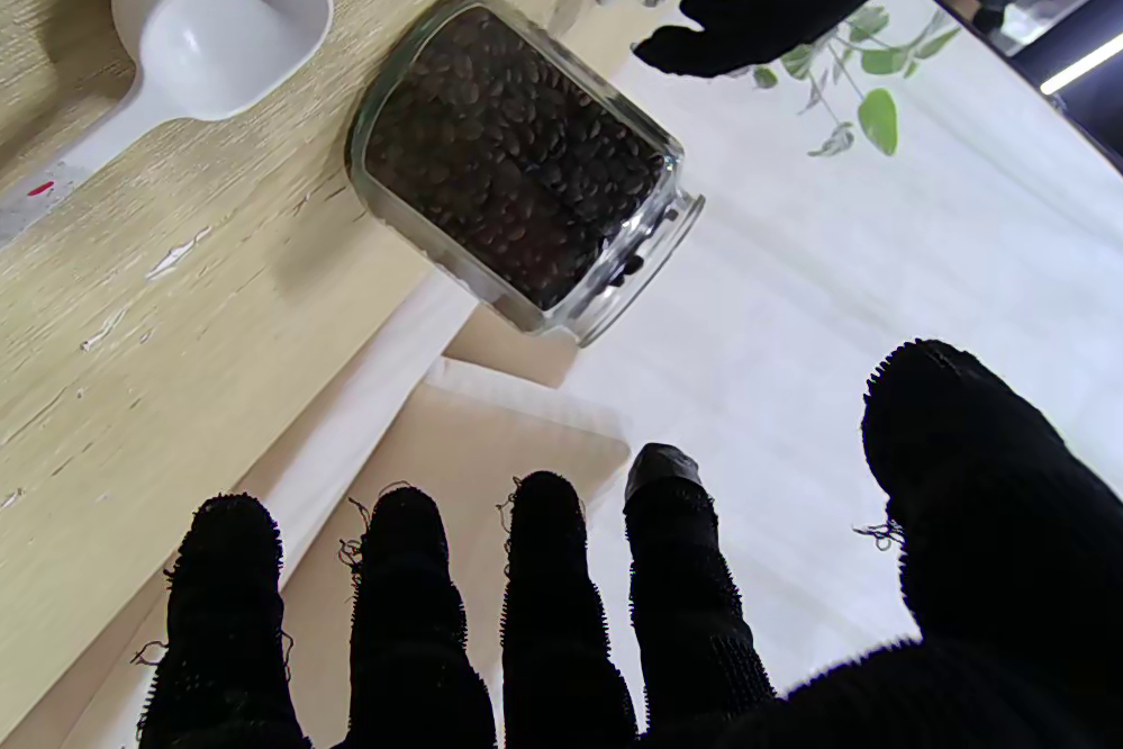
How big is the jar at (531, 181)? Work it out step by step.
Actual size: about 14.1 cm
Opposite edges: (384, 62), (651, 277)
Size in the image = sqrt((651 - 384)^2 + (277 - 62)^2) = 343 px
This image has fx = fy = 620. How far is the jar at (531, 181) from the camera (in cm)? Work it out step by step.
Depth = focal length * actual size / size in the image = 620 * 14.1 / 343 = 25.5 cm
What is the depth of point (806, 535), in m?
0.63
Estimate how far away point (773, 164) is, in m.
0.83
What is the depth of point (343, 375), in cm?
58.6
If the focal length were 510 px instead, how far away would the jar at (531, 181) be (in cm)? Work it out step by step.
Depth = focal length * actual size / size in the image = 510 * 14.1 / 343 = 21.0 cm
